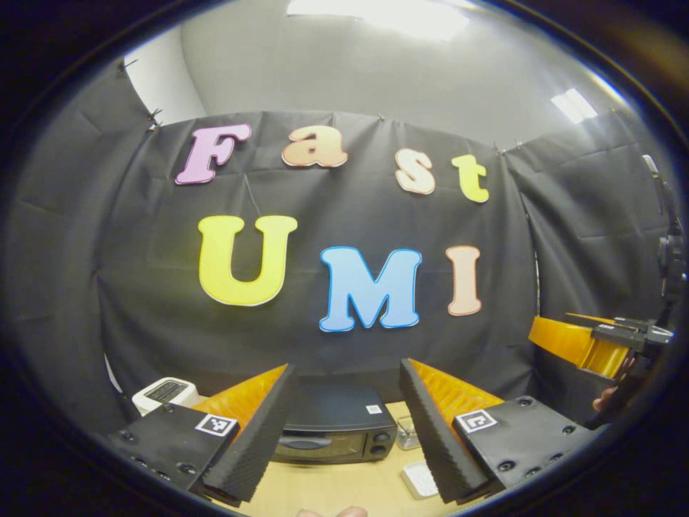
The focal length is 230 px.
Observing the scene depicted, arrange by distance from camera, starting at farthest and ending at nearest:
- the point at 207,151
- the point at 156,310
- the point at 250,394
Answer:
the point at 207,151, the point at 156,310, the point at 250,394

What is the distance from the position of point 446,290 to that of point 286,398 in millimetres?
640

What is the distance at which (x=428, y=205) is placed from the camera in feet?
2.29

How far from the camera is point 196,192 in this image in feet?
2.23

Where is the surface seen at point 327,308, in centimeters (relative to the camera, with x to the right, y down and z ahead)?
(-4.9, 16.5, 65.4)

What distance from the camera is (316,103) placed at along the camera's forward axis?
855mm

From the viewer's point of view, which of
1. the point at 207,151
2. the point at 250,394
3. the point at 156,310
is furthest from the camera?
the point at 207,151

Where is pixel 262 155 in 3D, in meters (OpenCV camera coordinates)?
(-0.305, -0.438, 0.740)

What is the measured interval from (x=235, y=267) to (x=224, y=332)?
9.54 inches

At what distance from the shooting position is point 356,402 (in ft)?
1.28

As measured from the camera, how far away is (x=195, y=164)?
0.70m

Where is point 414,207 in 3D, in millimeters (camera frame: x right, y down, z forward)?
(226, -189, 703)

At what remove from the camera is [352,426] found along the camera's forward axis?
0.31m

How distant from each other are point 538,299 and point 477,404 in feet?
2.49

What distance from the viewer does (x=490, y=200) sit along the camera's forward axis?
65.6 cm

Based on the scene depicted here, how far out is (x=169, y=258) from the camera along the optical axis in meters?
0.62

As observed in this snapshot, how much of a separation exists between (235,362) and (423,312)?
0.63 meters

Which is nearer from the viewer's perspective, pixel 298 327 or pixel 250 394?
pixel 250 394

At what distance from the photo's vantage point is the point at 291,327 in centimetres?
64.8

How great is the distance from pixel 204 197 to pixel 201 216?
85mm

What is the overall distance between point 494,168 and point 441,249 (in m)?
0.44
